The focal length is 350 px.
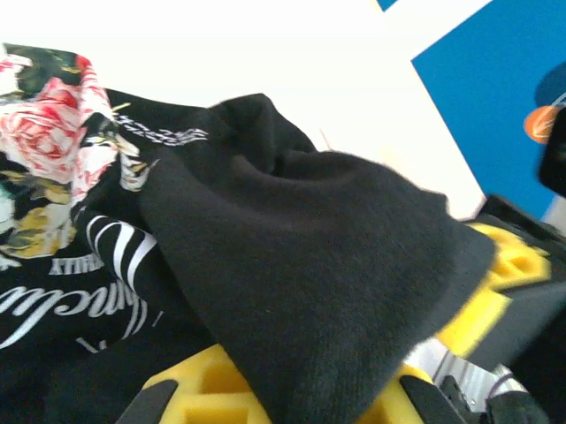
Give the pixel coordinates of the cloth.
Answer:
(309, 266)

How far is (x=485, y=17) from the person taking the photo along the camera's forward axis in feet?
1.93

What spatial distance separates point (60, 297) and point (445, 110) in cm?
67.3

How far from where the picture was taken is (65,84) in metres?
0.24

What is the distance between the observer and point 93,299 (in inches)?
8.12

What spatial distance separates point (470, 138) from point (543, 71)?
0.14 metres

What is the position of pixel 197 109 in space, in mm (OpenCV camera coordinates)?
(-90, -107, 364)

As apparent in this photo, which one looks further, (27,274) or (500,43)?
(500,43)

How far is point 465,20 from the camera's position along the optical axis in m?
0.61

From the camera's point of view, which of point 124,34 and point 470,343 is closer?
point 470,343

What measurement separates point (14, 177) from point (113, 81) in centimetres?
16.0

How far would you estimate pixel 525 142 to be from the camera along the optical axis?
587 mm

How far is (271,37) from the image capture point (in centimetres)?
57.9

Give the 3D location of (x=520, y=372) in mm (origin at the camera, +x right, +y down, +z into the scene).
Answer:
(115, 78, 167)

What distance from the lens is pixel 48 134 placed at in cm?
22.5

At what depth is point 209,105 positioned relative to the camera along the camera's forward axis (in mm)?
408

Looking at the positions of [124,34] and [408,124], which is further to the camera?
[408,124]

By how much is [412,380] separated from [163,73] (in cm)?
39.4
